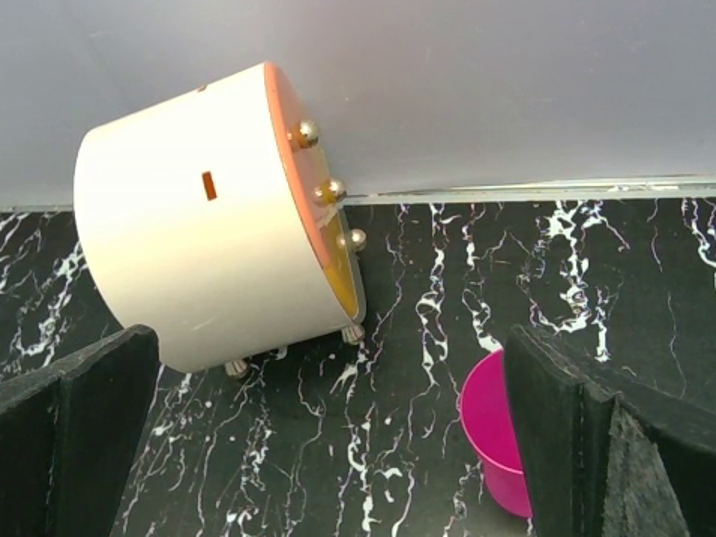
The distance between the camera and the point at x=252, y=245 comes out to 43 centimetres.
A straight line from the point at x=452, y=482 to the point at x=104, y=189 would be 37 centimetres long.
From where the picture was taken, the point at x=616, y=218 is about 61 centimetres away.
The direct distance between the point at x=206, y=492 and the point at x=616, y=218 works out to 49 centimetres.
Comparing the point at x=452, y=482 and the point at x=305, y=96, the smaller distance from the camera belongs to the point at x=452, y=482.
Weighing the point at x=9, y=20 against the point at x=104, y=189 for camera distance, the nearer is the point at x=104, y=189.
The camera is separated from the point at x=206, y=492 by 55 centimetres.
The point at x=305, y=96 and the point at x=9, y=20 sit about 31 centimetres from each other.
